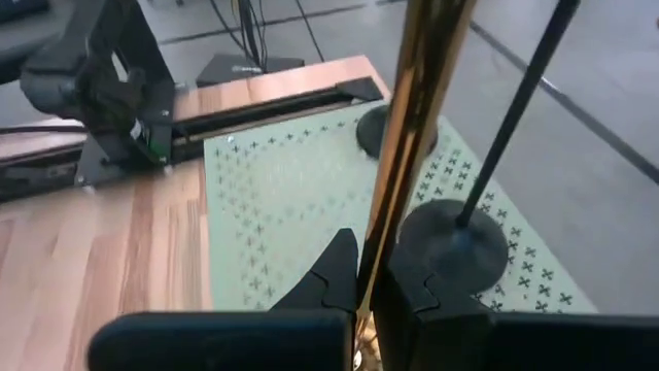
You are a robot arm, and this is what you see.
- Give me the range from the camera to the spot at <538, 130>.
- ~164 centimeters
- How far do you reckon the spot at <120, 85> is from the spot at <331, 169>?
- ~32 centimeters
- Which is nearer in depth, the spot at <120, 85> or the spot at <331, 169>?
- The spot at <331, 169>
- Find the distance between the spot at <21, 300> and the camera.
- ~36 centimeters
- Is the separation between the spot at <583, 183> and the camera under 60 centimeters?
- No
